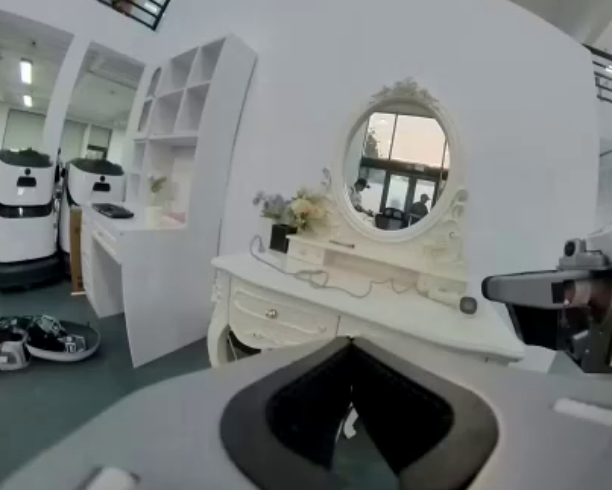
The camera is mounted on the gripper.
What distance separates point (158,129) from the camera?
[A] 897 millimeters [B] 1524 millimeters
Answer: B
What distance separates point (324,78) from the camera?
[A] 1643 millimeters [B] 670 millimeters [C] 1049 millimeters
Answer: C
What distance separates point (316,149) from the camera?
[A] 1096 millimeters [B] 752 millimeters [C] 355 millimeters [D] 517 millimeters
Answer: A
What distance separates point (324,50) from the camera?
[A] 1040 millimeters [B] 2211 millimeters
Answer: A
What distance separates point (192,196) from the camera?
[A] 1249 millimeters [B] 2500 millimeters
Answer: A
